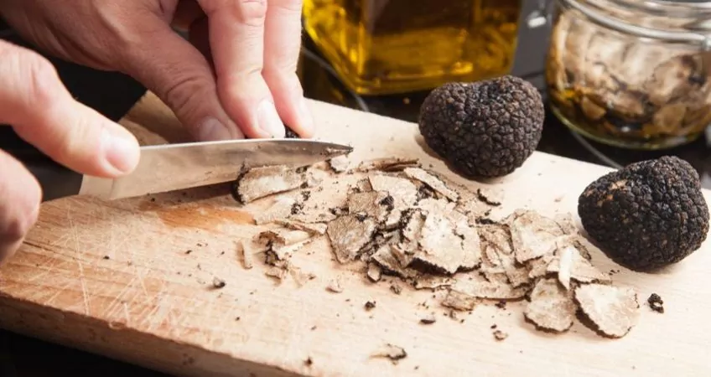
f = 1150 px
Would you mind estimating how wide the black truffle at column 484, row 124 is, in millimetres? 44 millimetres
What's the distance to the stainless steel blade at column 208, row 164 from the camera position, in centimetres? 39.5 centimetres
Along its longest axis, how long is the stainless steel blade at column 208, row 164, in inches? 3.6 inches
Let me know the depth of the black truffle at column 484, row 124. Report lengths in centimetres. 40.8 centimetres
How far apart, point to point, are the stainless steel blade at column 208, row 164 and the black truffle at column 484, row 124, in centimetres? 9.8 centimetres
